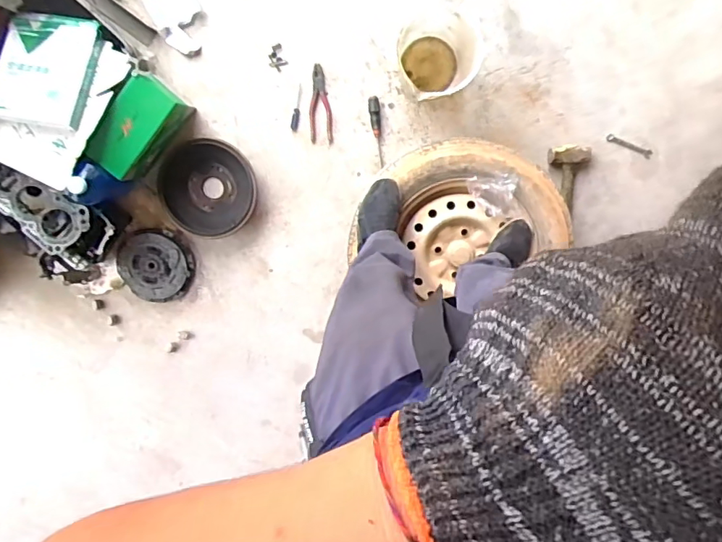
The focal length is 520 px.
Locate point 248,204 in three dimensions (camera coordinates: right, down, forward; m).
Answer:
(-0.309, -0.183, 1.431)

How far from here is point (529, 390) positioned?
127 mm

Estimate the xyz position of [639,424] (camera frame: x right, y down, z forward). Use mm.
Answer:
(57, 32, 107)

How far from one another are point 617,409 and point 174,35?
4.905 ft

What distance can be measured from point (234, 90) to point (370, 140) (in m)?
0.382

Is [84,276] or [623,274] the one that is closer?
[623,274]

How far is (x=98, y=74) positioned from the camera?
124.3 cm

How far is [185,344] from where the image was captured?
1.502m

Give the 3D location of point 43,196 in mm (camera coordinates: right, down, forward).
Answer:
(-789, -184, 1288)

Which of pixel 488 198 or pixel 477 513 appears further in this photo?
pixel 488 198

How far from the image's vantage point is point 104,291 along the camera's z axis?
1.497 metres

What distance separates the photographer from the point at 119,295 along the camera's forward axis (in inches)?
58.25

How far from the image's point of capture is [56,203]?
4.226 feet

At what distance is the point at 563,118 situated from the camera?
54.29 inches

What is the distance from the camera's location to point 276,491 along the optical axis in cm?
16.6

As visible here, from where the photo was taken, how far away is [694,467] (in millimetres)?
101

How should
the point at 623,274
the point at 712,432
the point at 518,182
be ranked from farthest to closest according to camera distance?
the point at 518,182, the point at 623,274, the point at 712,432

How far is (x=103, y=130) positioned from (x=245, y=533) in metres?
1.296

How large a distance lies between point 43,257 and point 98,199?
0.220 m

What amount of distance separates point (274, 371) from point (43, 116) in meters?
0.875

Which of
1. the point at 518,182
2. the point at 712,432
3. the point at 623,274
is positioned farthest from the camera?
the point at 518,182

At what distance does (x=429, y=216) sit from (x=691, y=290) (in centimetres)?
119.8
